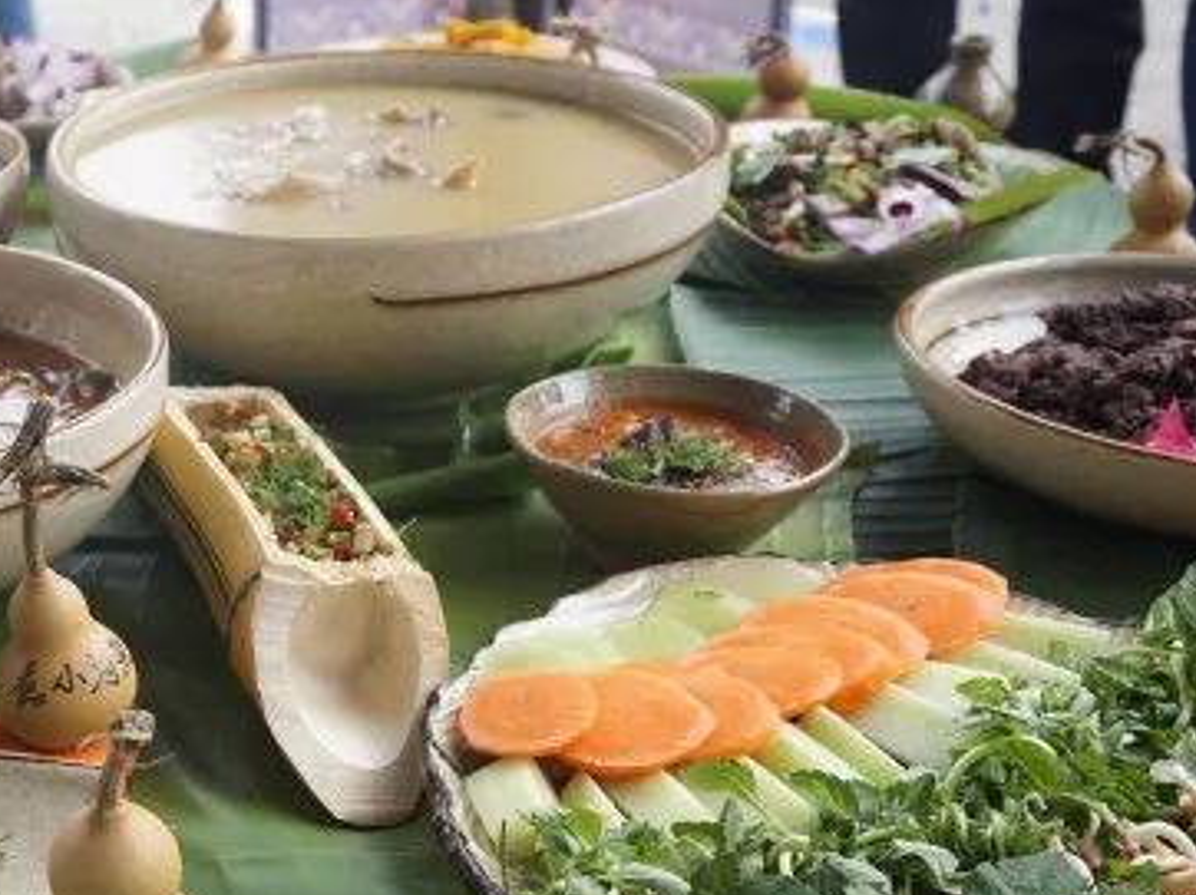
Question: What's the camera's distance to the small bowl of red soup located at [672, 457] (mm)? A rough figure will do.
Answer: It's roughly 1101 millimeters from the lens.

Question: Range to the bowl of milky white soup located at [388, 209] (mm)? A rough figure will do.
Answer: I'd say 1216 millimeters.

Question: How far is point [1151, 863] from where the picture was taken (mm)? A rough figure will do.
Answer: It's about 885 millimeters away.

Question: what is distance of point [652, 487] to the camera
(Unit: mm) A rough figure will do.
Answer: Depth: 1070 millimeters.

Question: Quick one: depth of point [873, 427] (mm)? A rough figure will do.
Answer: Maybe 1219 millimeters.

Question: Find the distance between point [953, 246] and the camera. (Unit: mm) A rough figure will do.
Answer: Roughly 1331 millimeters.

